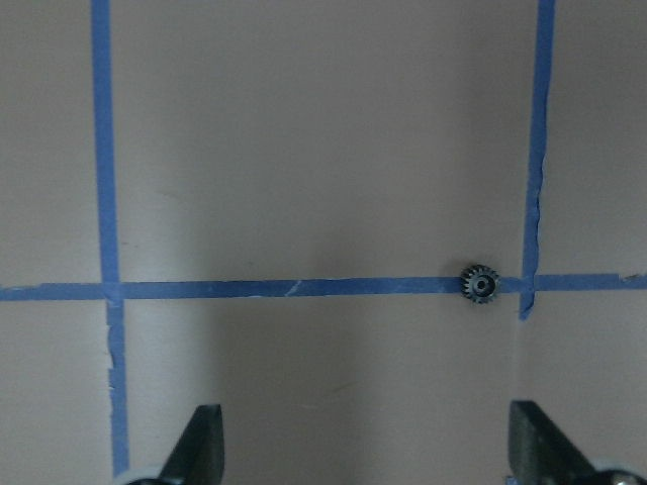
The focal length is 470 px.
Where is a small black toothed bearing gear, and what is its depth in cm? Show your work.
Location: (479, 280)
Edges: (479, 265), (479, 303)
Size in the image = 303 - 265 = 38 px
Real size ≈ 2.3 cm
Distance from the camera = focal length · real size / size in the image = 470 · 2.3 / 38 = 28.4 cm
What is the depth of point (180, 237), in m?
0.270
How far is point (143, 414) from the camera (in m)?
0.281
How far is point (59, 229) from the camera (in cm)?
26.7
